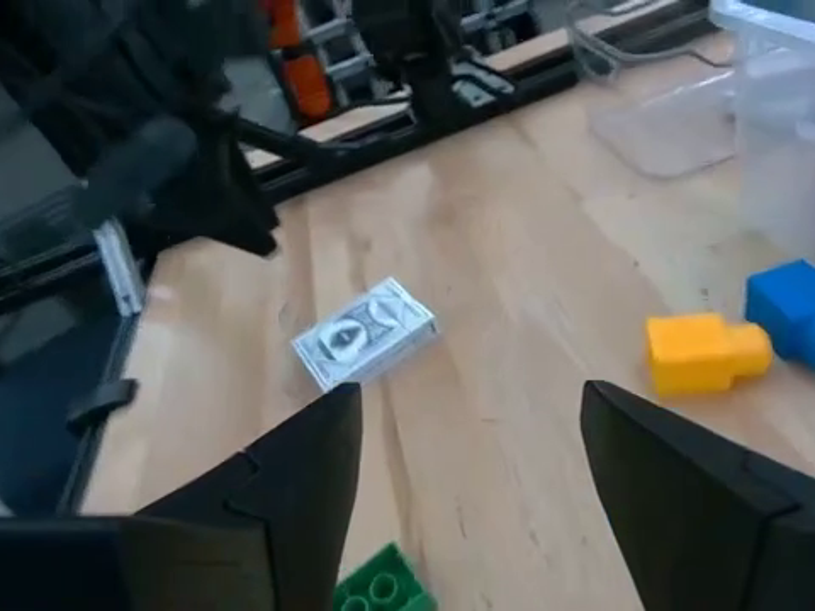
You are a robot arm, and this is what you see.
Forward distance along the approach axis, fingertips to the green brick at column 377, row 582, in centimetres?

9.8

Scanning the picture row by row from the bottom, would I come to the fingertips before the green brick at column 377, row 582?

no

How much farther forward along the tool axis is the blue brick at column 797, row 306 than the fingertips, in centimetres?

16.7

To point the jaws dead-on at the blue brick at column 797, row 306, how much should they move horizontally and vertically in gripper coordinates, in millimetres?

right 184 / down 41

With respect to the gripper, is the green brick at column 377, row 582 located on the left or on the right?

left

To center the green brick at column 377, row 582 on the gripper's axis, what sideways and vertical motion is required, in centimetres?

left 2.9 / down 15.3

